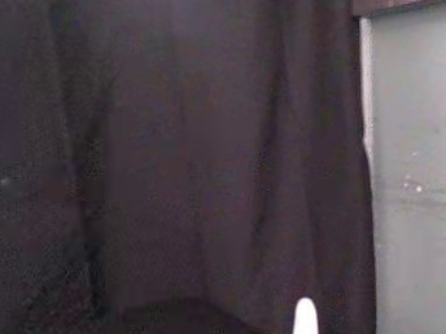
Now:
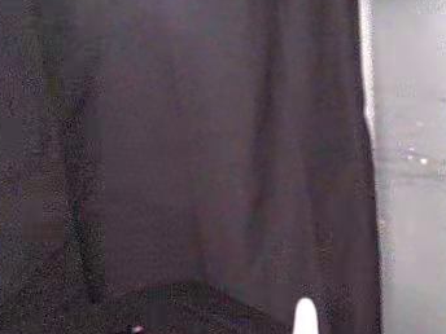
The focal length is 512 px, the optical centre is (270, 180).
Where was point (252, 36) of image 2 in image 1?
[258, 66]
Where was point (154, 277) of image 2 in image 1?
[159, 293]
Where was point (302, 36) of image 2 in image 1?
[306, 67]
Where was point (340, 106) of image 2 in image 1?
[341, 134]
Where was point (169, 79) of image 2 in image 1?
[179, 105]
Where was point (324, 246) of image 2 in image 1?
[323, 267]
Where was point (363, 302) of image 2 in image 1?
[359, 322]
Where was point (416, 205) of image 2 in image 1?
[412, 230]
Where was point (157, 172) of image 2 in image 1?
[165, 193]
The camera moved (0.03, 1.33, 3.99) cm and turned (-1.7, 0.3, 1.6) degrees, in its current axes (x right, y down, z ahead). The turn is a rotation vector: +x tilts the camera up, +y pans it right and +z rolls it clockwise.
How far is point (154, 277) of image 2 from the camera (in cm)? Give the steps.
Match in image 1: (159, 293)
Lens distortion: small
With the camera's turn undone = (159, 293) rotated by (1.7, -0.3, -1.6) degrees = (160, 280)
Shift in x = 160 − 154 = 6 px, too small to triangulate
Depth ≈ 84.4 cm
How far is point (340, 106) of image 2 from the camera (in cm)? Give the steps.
Match in image 1: (341, 134)
Lens distortion: small
With the camera's turn undone = (341, 134) rotated by (1.7, -0.3, -1.6) degrees = (337, 117)
Shift in y = 117 − 106 = 11 px
Pixels from centre = 117 − 180 = -63 px
Depth = (focal length × move down − pixels from centre × move ahead) / shift = (512 × 1.33 − (-63) × 3.99) / 11 = (680.96 − (-251.37)) / 11 = 932.33 / 11 = 84.8 cm
